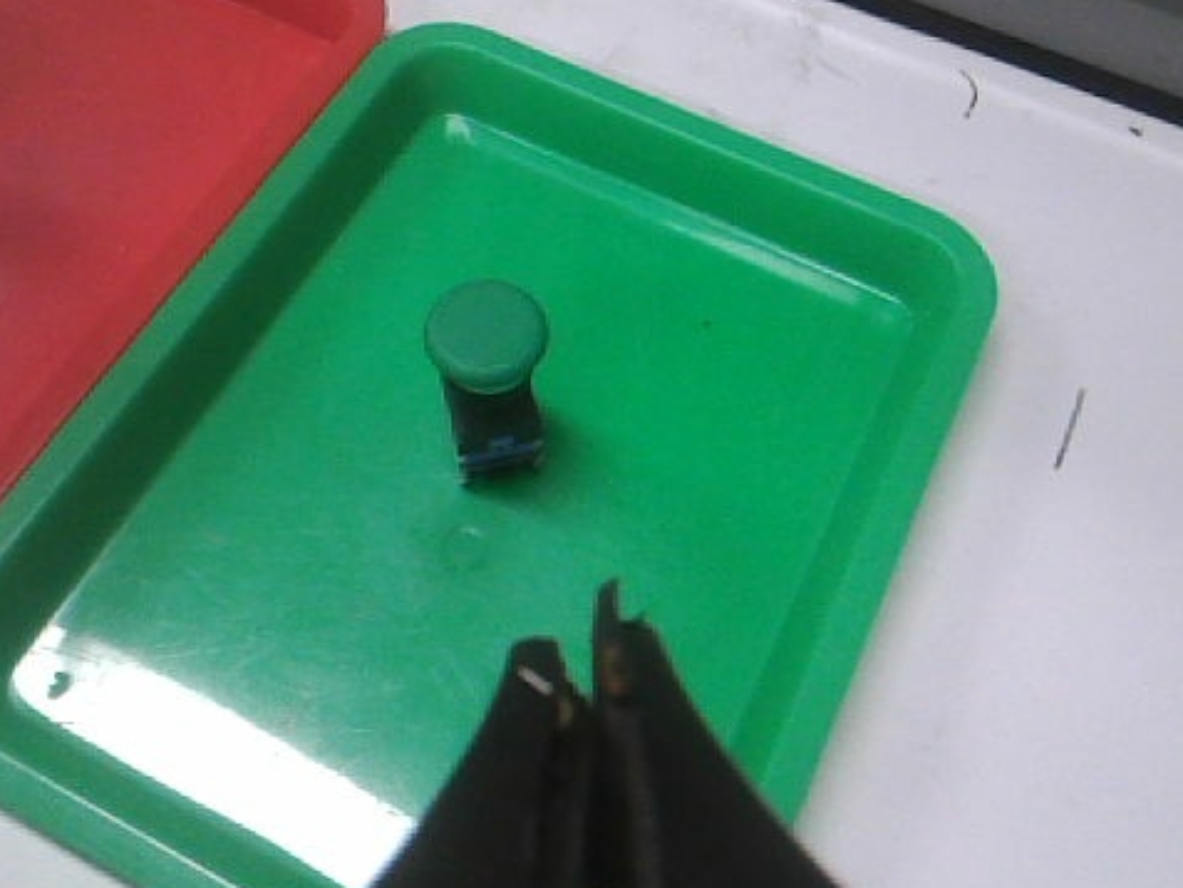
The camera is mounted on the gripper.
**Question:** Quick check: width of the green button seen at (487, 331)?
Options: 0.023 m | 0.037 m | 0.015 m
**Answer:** 0.037 m

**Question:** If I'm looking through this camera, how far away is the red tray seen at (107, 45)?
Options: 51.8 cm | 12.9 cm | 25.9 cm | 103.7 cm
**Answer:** 51.8 cm

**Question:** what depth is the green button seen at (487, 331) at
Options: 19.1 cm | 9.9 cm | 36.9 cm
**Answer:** 36.9 cm

